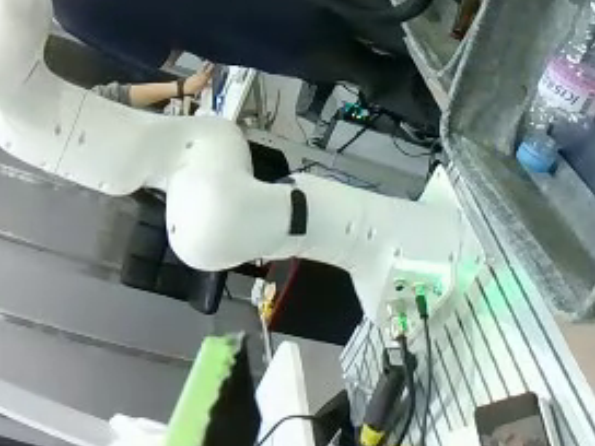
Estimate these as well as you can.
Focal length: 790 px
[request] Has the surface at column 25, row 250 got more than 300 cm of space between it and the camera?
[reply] Yes
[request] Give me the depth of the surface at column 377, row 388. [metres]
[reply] Around 1.103 m.
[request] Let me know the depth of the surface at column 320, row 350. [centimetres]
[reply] Looks like 143.6 cm.
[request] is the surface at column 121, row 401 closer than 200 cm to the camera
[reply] No
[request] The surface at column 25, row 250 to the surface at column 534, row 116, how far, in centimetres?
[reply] It's about 414.4 cm.
